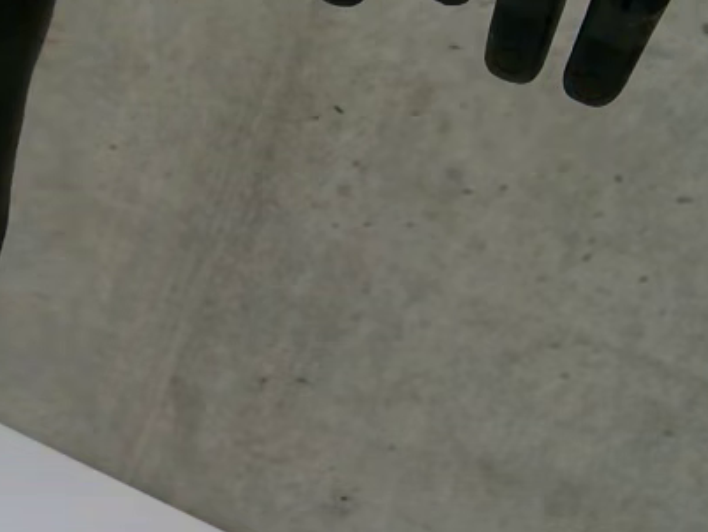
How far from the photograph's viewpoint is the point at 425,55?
0.659 m

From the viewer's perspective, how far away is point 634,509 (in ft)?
2.049

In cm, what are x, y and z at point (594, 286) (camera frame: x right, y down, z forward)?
(21.4, 1.8, 63.3)

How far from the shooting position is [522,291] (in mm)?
643

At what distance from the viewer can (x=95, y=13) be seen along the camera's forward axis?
2.331 ft

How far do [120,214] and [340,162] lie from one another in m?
0.235

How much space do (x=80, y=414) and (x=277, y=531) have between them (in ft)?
0.771

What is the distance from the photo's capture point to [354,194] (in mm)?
667

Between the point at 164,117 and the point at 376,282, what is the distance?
0.274 m

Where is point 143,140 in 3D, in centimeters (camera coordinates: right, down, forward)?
(-21.7, -13.0, 70.1)

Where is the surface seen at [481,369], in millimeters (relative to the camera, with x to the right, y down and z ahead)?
(116, 94, 647)

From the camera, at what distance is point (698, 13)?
0.624 meters

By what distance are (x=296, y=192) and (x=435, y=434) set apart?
0.263m

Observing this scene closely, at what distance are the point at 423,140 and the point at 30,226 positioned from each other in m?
0.420

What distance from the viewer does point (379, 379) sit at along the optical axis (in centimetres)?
66.0

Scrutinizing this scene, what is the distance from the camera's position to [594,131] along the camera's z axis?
63.6cm

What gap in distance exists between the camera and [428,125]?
658 mm

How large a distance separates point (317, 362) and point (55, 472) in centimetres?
27.6
